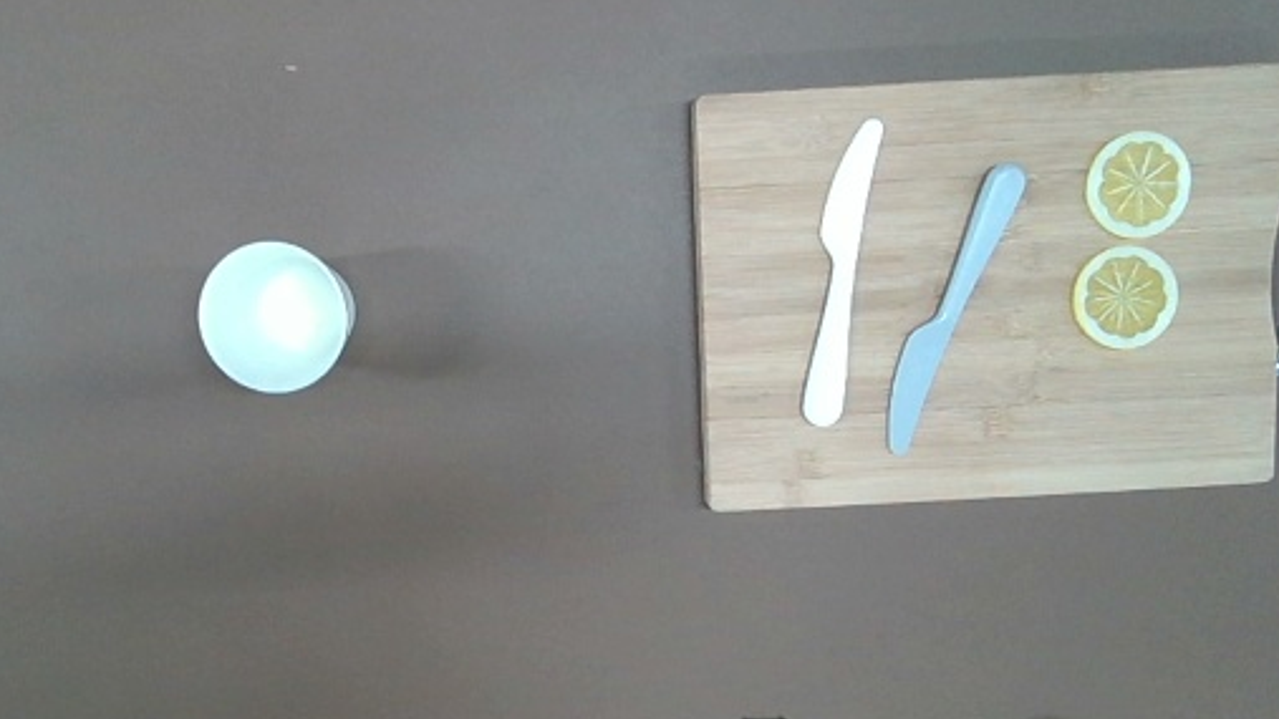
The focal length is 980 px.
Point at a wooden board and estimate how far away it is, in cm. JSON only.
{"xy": [1033, 412], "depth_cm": 56.0}
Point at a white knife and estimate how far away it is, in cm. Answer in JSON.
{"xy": [848, 192], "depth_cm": 54.5}
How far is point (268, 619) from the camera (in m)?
0.594
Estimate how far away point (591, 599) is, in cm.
58.9
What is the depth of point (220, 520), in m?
0.589
